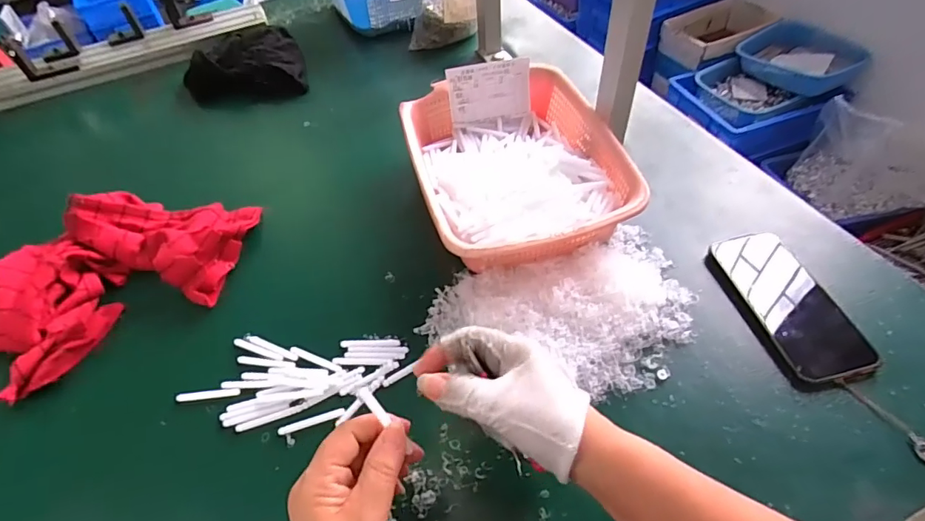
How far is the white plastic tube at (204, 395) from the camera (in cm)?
46.5
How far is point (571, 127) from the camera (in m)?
0.529
